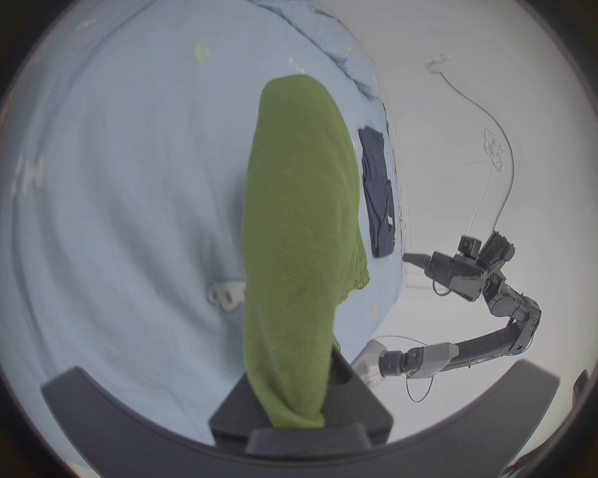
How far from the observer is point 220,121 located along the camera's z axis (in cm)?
14.1

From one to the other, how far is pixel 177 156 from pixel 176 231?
0.226 feet

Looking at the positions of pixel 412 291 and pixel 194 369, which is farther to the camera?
pixel 412 291

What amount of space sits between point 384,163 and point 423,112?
537mm

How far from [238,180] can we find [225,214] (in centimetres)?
4.0

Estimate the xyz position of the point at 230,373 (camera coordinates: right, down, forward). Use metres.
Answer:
(-0.079, 0.153, 0.142)

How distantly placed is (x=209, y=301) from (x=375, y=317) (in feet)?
1.66

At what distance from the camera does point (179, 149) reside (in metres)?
0.12

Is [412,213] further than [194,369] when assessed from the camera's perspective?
Yes

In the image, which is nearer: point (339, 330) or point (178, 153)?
point (178, 153)

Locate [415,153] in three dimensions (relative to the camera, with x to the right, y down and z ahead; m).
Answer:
(0.621, -0.462, 0.685)

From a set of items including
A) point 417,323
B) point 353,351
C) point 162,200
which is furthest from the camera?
point 417,323

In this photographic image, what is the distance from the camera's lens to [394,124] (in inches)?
29.13

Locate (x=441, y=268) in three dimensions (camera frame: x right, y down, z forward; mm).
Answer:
(250, 50, 224)

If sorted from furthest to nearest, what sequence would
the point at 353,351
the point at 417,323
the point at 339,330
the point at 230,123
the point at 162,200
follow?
the point at 417,323, the point at 353,351, the point at 339,330, the point at 230,123, the point at 162,200

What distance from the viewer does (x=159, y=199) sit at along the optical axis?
0.11 m

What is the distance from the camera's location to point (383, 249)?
1.505 feet

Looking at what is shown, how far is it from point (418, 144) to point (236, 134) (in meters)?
0.95

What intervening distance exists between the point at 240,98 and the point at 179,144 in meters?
0.10

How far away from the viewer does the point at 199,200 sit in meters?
0.13

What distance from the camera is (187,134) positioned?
119mm

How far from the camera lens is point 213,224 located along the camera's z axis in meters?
0.14

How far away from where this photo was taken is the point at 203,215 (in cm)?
13.7
